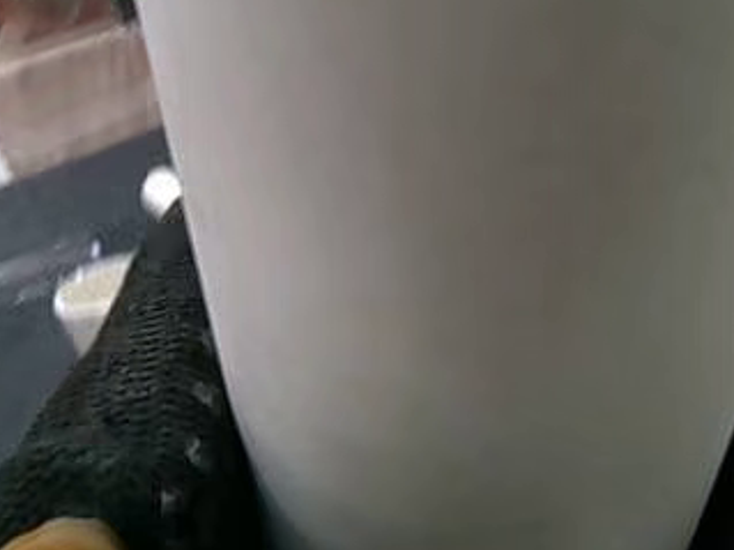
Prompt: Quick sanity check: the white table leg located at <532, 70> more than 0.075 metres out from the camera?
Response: No

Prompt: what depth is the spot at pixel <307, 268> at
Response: 0.056 metres

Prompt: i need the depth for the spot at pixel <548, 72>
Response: 0.048 metres

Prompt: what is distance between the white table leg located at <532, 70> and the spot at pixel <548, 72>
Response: 0.001 metres

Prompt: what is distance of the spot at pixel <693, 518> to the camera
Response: 0.067 metres

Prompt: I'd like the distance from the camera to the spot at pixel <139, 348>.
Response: 0.065 metres

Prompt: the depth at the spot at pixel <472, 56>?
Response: 0.048 metres

